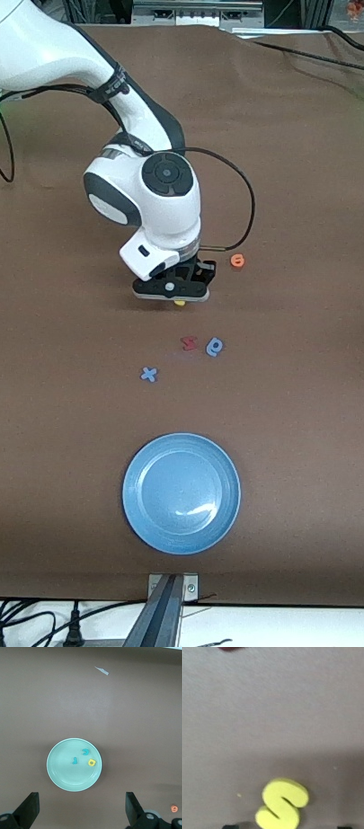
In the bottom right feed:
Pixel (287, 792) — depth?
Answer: 15.8 cm
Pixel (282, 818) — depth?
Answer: 15.9 cm
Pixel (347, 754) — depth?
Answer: 16.0 cm
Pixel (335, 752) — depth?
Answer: 16.1 cm
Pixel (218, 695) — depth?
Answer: 16.7 cm
